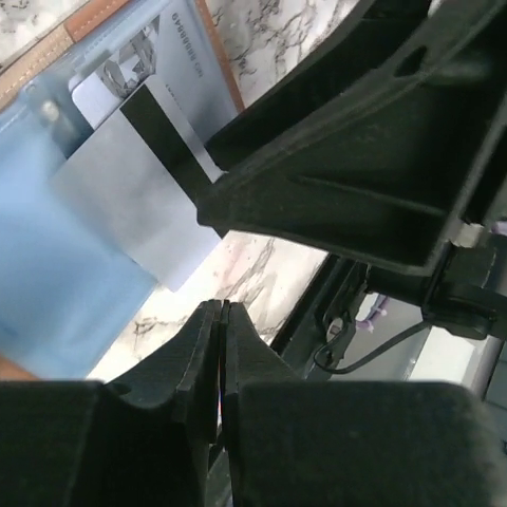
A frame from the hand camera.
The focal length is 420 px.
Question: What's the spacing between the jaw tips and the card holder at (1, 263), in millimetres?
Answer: 74 millimetres.

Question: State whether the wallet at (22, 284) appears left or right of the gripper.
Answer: Left.

